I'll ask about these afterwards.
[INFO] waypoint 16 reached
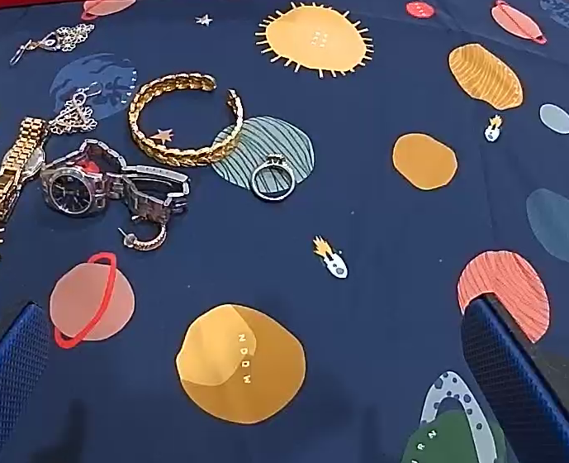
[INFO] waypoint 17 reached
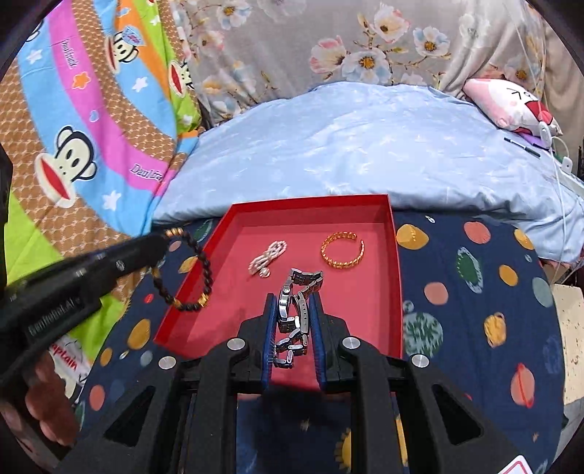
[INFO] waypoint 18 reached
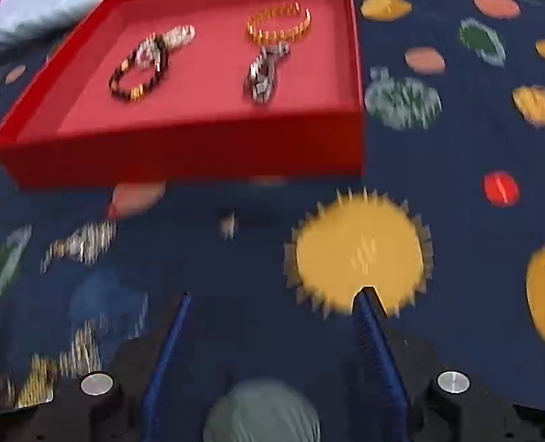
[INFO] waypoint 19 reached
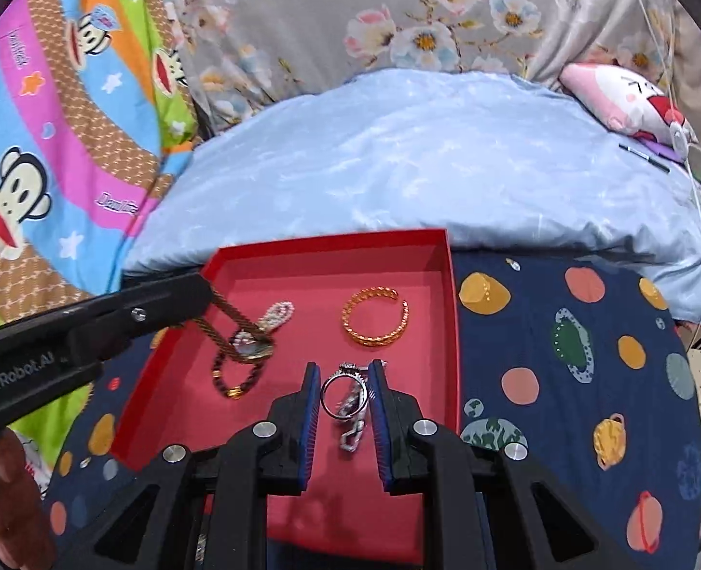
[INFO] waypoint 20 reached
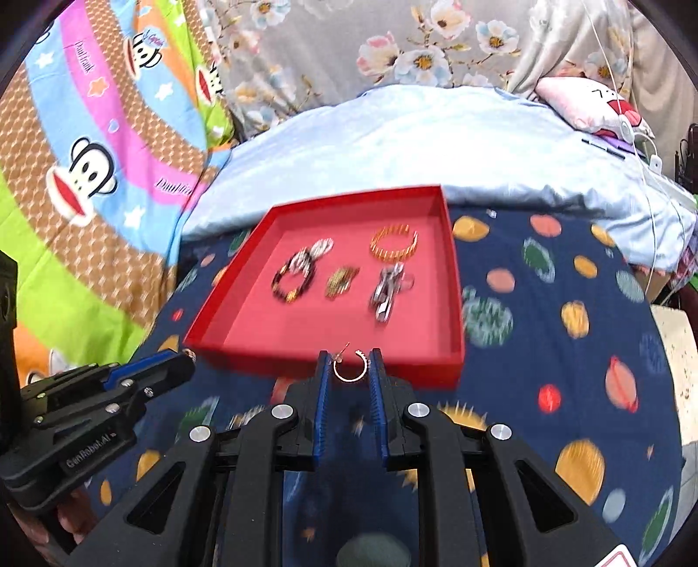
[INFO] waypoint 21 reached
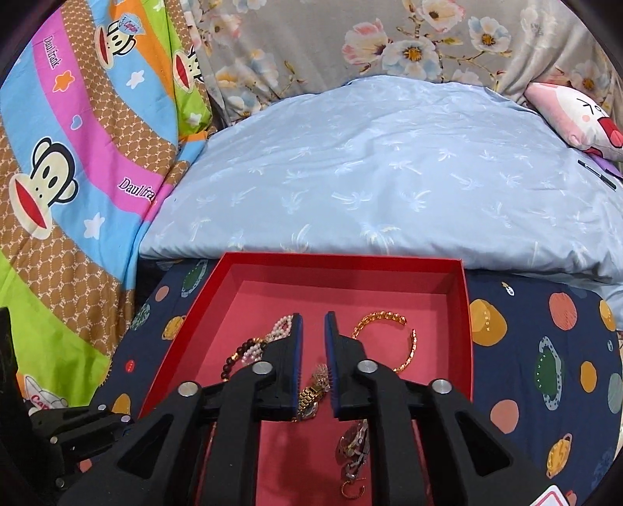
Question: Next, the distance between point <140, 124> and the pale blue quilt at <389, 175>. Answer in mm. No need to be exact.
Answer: Best guess: 642 mm.

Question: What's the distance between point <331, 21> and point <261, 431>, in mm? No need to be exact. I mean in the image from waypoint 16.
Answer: Roughly 245 mm in a straight line.

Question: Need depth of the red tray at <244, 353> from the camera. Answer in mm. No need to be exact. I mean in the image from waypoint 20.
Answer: Approximately 198 mm.

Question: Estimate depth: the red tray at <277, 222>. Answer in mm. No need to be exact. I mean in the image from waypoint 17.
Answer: About 356 mm.

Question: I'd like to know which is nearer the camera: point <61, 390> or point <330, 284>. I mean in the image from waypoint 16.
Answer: Pretty sure it's point <61, 390>.

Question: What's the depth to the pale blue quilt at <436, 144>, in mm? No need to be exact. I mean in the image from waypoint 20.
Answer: Around 452 mm.

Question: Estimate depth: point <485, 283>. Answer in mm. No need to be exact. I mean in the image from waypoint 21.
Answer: Estimated at 201 mm.

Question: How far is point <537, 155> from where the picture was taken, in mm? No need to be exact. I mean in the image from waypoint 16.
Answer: The camera is 258 mm from point <537, 155>.

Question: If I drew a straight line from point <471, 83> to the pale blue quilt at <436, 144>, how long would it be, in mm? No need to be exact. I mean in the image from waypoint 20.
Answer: Approximately 678 mm.

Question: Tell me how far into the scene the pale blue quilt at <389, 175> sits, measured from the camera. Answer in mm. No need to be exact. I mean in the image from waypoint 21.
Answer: About 308 mm.

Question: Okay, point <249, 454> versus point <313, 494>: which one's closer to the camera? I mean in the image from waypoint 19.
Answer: Point <249, 454> is closer to the camera.

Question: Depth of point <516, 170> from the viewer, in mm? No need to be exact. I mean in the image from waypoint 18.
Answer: Somewhere near 215 mm.

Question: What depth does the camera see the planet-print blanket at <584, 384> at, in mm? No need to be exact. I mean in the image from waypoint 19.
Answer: About 164 mm.

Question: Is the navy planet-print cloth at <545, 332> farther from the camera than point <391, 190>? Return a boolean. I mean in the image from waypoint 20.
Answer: false

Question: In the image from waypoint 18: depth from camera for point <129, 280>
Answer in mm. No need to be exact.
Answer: The depth is 218 mm.

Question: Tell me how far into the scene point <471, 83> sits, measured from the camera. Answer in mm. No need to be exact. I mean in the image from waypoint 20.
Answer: That's 740 mm.

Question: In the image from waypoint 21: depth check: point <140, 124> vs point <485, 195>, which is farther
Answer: Point <140, 124> is more distant.

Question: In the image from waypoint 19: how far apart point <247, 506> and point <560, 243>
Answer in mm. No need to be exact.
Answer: They're about 330 mm apart.

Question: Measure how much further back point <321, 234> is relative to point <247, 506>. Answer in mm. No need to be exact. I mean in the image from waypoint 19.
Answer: Roughly 256 mm.

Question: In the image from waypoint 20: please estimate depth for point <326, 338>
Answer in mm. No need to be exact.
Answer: It's about 249 mm away.

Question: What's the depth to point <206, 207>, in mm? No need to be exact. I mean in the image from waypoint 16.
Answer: It's roughly 223 mm from the lens.

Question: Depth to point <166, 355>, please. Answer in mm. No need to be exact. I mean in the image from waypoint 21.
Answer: 177 mm.

